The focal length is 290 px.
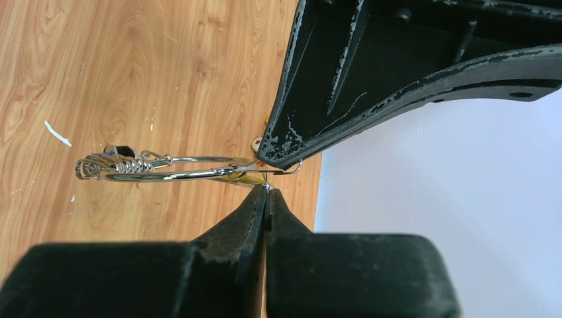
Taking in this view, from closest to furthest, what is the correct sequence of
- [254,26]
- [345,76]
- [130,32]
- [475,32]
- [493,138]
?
[475,32] → [345,76] → [130,32] → [254,26] → [493,138]

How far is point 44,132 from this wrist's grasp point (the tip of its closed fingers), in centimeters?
27.6

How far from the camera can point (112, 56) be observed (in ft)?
1.112

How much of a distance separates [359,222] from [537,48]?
670 mm

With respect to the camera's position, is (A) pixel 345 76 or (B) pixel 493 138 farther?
(B) pixel 493 138

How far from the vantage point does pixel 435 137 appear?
651 millimetres

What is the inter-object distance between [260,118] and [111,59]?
0.930ft

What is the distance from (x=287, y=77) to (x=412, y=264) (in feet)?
0.338

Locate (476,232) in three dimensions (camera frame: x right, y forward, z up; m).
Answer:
(0.407, 0.577, -0.153)

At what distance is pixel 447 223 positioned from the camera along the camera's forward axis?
0.608 metres

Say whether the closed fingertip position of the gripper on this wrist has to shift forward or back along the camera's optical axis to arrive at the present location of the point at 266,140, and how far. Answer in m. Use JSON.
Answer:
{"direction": "back", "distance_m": 0.020}

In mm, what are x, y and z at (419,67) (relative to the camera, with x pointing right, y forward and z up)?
(53, 106, 33)

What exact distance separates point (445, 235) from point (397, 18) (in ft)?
2.065

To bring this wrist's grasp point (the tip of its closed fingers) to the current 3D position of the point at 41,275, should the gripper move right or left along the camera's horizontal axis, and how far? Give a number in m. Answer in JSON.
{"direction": "left", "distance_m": 0.021}

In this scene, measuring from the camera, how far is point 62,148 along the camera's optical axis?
0.301 m

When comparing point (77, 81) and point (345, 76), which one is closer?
point (345, 76)

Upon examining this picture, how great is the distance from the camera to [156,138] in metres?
0.388

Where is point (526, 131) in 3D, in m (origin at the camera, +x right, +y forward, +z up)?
(0.494, 0.560, 0.052)

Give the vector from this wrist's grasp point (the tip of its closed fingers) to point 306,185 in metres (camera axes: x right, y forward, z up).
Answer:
(0.078, 0.571, -0.054)

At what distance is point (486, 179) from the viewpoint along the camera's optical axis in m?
0.584

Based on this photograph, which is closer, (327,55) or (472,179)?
(327,55)

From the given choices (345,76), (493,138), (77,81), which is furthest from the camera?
(493,138)

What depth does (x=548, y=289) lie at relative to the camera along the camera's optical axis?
1.663 ft

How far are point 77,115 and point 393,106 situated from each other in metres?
0.335

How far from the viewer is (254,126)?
1.809 feet

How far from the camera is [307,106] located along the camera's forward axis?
122 millimetres

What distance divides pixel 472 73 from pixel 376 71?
0.032 m
